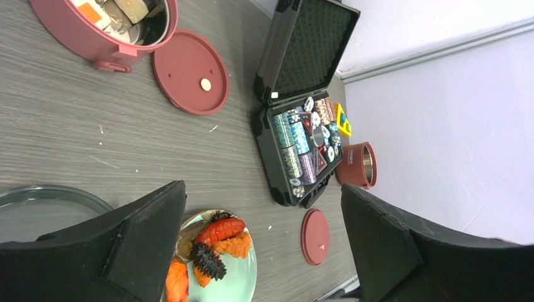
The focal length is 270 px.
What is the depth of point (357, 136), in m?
1.035
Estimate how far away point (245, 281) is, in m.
0.470
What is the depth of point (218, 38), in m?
0.524
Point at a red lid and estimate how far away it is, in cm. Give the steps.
Location: (314, 234)
Edge pixels: (315, 209), (315, 265)
Apparent span = 265 − 209 = 56 px
Real span ≈ 14.0 cm
Distance from the camera = focal length × real span / apparent span = 270 × 14.0 / 56 = 67.5 cm
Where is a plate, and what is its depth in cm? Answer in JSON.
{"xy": [230, 289], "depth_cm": 45.0}
